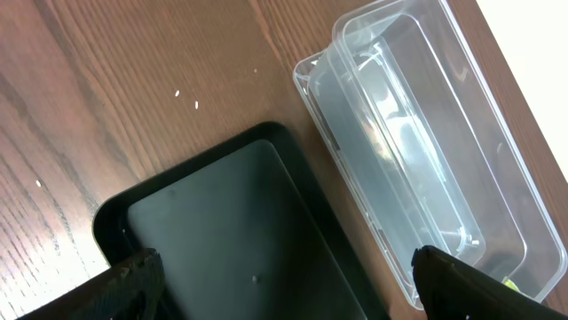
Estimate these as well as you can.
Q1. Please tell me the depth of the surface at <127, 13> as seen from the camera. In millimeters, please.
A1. 286 mm

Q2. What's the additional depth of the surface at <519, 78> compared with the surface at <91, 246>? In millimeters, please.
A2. 193 mm

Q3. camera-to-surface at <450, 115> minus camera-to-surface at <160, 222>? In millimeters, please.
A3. 54 mm

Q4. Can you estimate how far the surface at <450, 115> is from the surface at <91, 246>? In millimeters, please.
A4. 388 mm

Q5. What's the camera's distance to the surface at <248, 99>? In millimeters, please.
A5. 314 mm

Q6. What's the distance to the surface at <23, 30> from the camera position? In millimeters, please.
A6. 258 mm

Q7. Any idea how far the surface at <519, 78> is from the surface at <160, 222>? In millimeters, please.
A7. 549 mm

